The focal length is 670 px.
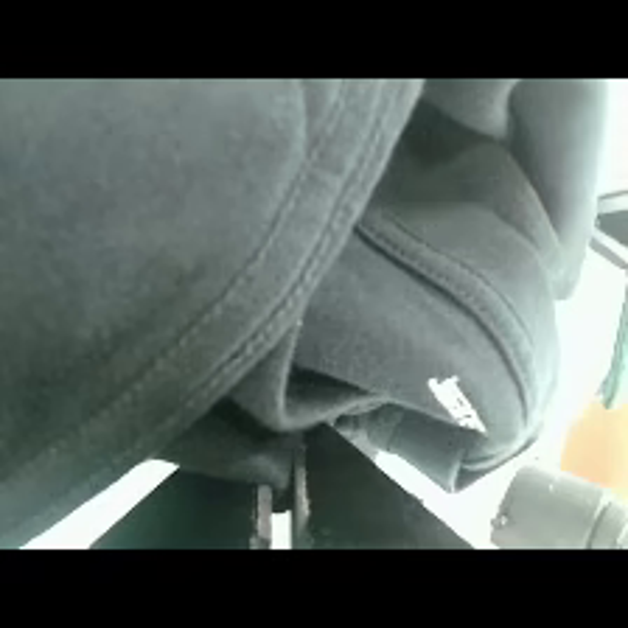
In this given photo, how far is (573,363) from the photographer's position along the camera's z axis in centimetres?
75.3

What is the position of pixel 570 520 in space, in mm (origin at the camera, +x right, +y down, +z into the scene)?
(220, 154, 532)

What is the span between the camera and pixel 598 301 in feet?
2.534

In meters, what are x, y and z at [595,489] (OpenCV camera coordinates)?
(0.250, 0.135, 0.555)

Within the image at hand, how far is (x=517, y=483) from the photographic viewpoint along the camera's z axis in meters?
0.568

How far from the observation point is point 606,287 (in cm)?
79.0

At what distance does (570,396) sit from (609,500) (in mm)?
267

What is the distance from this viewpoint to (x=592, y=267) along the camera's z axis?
70.4cm

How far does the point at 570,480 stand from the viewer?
1.861 feet

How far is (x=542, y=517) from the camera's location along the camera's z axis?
54.1cm

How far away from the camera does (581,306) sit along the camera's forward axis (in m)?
0.710

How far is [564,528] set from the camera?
0.531m

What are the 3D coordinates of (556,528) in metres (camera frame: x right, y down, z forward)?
(0.209, 0.161, 0.533)
